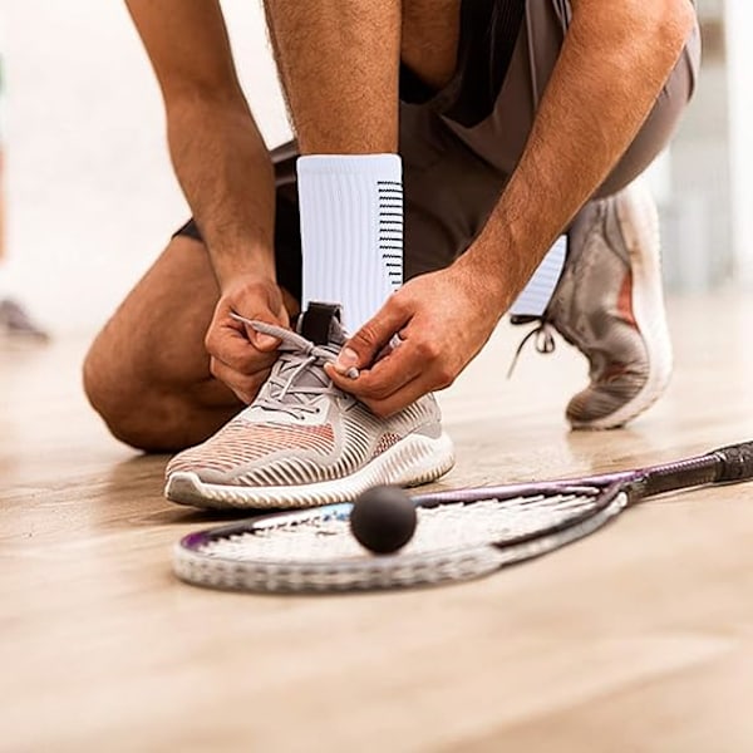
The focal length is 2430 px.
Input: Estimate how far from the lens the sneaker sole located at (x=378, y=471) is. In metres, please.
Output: 1.900 metres
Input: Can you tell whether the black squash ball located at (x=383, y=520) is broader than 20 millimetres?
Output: Yep
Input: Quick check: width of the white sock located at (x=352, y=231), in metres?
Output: 0.080 metres
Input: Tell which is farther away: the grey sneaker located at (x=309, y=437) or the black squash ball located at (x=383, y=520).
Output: The grey sneaker
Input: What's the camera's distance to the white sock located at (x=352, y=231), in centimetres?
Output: 194.0 centimetres
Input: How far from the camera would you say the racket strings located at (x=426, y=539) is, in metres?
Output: 1.586 metres
